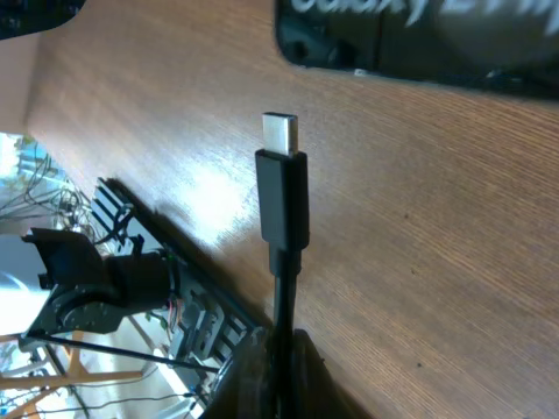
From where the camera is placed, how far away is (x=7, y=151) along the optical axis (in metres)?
2.151

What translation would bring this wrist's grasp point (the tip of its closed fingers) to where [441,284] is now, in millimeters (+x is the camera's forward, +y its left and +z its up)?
(173, -115, -19)

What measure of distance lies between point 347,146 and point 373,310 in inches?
5.34

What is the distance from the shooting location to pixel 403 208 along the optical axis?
0.936 feet

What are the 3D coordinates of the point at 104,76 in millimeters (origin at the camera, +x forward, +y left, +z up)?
(559, 259, 197)

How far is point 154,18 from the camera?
18.94 inches

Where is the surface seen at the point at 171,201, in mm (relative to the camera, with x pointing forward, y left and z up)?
(462, 131, 9)

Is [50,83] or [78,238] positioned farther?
[50,83]

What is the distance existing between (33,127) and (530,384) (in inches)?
33.41

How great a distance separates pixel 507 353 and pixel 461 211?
97 mm

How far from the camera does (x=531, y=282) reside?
0.770 feet

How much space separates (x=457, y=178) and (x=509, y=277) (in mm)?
73

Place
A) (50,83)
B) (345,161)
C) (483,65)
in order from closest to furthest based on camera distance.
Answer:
1. (483,65)
2. (345,161)
3. (50,83)

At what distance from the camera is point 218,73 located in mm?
409

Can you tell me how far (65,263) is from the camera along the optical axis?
0.319 metres

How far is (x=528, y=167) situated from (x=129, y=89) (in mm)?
479

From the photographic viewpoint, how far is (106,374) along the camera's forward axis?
6.287ft

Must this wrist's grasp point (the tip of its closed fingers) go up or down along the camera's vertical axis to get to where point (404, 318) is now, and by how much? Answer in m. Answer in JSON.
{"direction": "down", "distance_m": 0.048}

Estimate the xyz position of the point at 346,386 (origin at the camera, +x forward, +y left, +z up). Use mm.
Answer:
(317, -57, -150)

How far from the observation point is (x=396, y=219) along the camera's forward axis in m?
0.289

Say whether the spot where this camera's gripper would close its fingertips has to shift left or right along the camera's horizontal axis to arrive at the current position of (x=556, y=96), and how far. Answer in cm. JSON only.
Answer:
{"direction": "right", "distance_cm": 3.8}

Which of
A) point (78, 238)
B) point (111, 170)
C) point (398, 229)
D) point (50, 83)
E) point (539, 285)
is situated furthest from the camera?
point (50, 83)

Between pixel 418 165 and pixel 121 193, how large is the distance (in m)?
0.396

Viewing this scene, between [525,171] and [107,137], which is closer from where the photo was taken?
[525,171]

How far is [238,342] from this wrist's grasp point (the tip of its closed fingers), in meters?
0.288

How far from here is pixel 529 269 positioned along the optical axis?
23.5 cm

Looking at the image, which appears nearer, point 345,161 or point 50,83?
point 345,161
